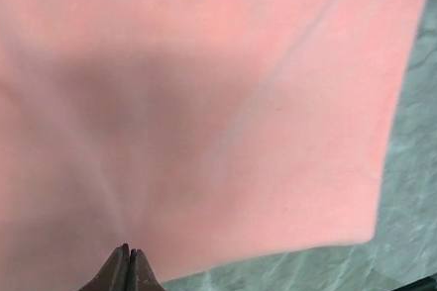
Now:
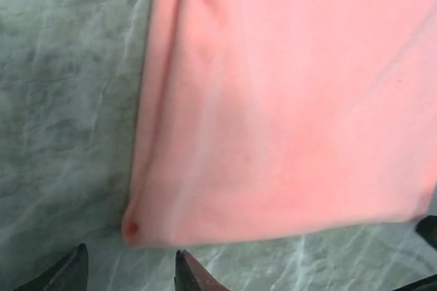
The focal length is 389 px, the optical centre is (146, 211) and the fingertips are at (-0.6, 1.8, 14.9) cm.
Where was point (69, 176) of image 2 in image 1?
out of view
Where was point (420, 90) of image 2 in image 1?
[313, 113]
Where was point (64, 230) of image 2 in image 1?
out of view
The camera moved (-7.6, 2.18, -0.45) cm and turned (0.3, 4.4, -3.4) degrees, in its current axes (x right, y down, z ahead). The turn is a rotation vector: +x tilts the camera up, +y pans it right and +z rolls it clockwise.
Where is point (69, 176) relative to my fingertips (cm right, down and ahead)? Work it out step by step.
Match in image 1: out of view, so can't triangulate
Estimated depth: about 13.8 cm
Right of the camera = (x - centre x) * depth / focal length = (69 - 146) * 13.8 / 389 = -2.7 cm
Down from the camera = (y - centre y) * depth / focal length = (176 - 211) * 13.8 / 389 = -1.2 cm
Offset = (right, down, depth) - fingertips = (-2.7, -1.2, 13.8) - (-0.6, 1.8, 14.9) = (-2.1, -3.0, -1.1) cm
Would closing now pinch that exact spot? no
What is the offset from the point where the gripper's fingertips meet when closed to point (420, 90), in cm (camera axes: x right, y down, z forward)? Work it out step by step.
Match in image 1: (313, 113)
Lens distortion: small
Without the rotation = (313, 113) rotated by (-0.3, -4.4, 3.4) degrees = (284, 127)
Shift in x = 284 - 420 = -136 px
Pixels from centre = 284 - 146 = 138 px
Depth = (focal length * move right - pixels from centre * move ahead) / shift = (389 * (-7.6) - 138 * (-0.45)) / (-136) = (-2956.4 - (-62.1)) / (-136) = -2894.3 / (-136) = 21.3 cm
Right of the camera: about 15.2 cm
Down from the camera: about -6.7 cm
Offset = (right, down, depth) - fingertips = (15.2, -6.7, 21.3) - (-0.6, 1.8, 14.9) = (15.8, -8.5, 6.4) cm
Would closing now pinch that exact spot? no
